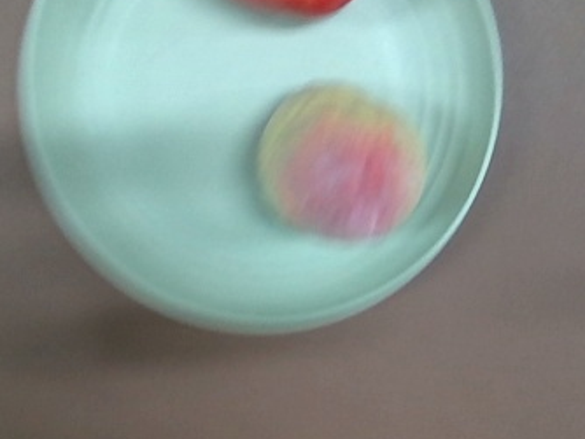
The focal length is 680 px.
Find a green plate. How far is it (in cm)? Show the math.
Pixel: (151, 83)
Edges: (22, 60), (496, 123)
Size in the image = √((496 - 22)² + (123 - 60)²) = 478 px
True size ≈ 22.7 cm
Distance = focal length · true size / size in the image = 680 · 22.7 / 478 = 32.3 cm
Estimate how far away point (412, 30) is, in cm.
33.5
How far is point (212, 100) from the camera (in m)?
0.342
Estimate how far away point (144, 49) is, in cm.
33.5
